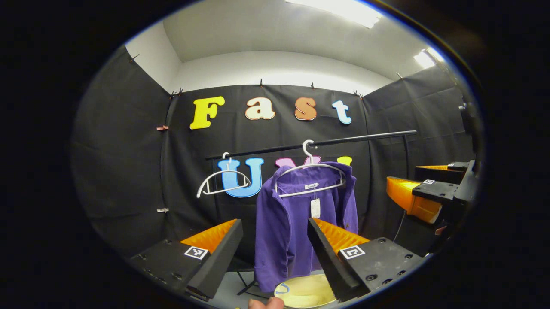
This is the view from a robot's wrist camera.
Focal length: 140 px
nearer the camera? the paper tag located at (315, 208) or point (179, 240)
Between the paper tag located at (315, 208) and point (179, 240), the one more in the foreground is the paper tag located at (315, 208).

Need depth of point (178, 131) from the camera.
Point (178, 131) is at a depth of 0.902 m.

Find out if point (260, 144) is farther than 2 m from the camera
(yes/no)
no

point (270, 104) further than 2 m from cam
(yes/no)
no

the depth at point (205, 140)?
From the viewpoint of this photo, point (205, 140) is 0.920 m away.

Distance between point (178, 131) and the paper tag located at (315, 208) please
As the crow flies, point (178, 131) to the paper tag located at (315, 208) is 1.126 m.

I'd like the distance from the camera to point (169, 174).
The scene depth at point (169, 174) is 0.841 m.

